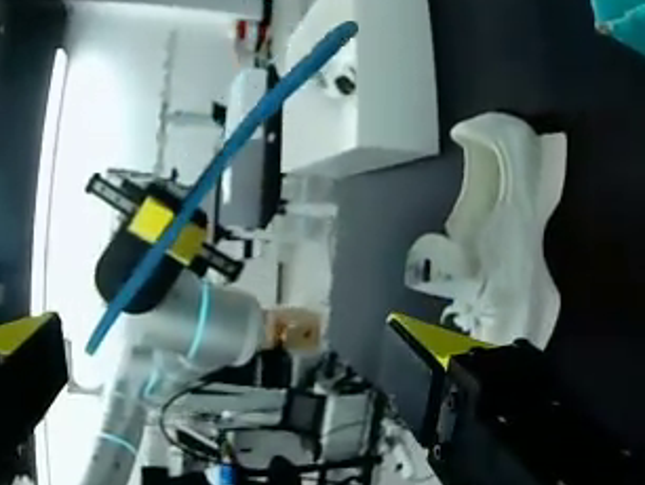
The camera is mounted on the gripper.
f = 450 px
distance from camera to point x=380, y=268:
0.8 metres
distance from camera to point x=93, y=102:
4.3 metres
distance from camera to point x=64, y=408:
4.3 metres
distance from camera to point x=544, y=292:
0.4 metres
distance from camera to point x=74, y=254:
4.4 metres
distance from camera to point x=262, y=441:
2.6 metres
